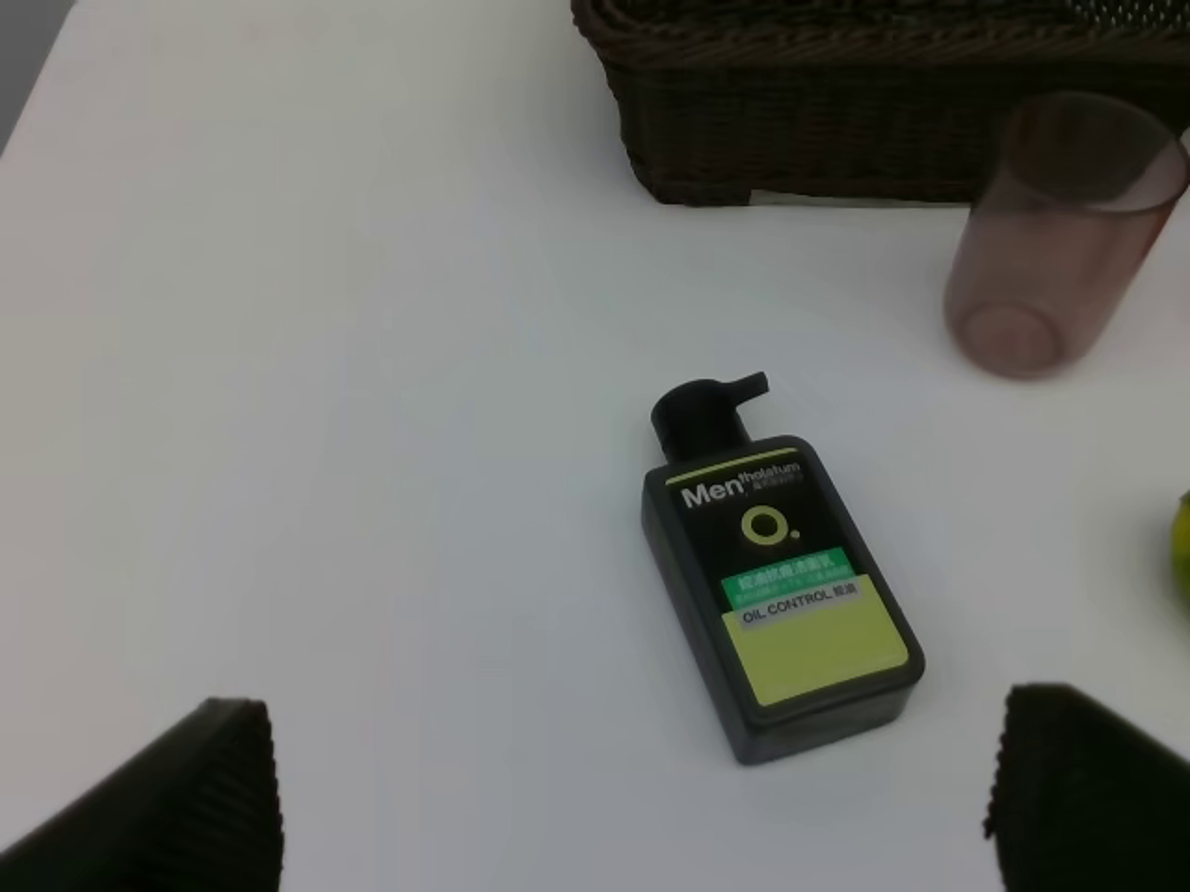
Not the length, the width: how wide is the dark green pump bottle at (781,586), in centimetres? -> ~7 cm
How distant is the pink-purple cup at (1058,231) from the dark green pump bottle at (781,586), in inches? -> ~6 in
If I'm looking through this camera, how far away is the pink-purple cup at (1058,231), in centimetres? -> ~40 cm
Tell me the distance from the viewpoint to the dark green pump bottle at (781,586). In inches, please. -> ~15 in
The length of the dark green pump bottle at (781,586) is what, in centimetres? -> ~14 cm
